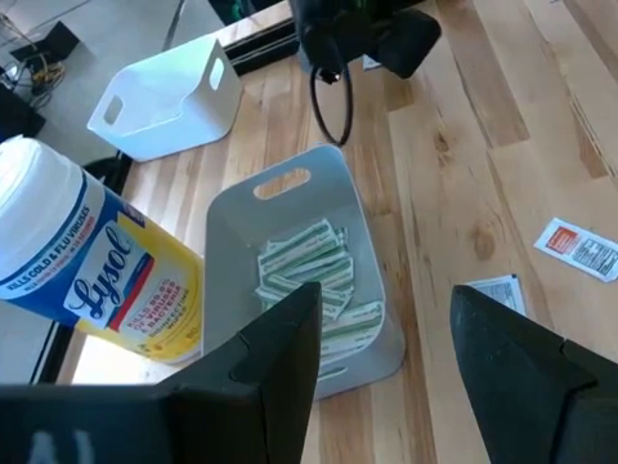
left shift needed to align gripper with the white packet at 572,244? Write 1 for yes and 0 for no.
0
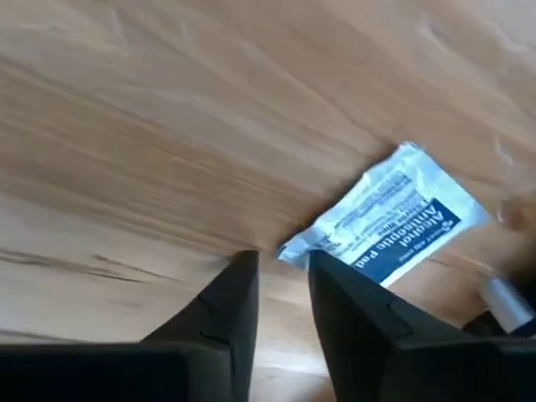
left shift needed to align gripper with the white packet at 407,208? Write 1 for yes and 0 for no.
0
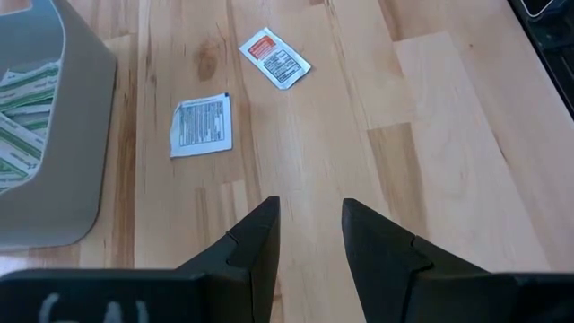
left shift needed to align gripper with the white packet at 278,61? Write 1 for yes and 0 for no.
1
